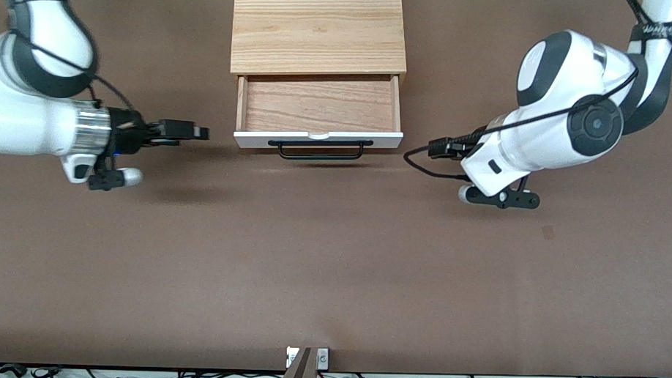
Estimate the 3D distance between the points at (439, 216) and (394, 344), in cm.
28.6
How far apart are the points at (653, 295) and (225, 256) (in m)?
0.91
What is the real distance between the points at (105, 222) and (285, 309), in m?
0.44
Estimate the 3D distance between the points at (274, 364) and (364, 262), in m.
0.28
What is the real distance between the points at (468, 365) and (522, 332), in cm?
13.0
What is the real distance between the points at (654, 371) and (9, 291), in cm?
133.4
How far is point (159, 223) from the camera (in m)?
1.06
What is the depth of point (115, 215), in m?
1.06
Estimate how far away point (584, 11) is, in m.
1.23
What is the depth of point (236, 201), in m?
1.07
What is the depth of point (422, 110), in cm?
114.3
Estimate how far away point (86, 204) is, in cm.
107.1
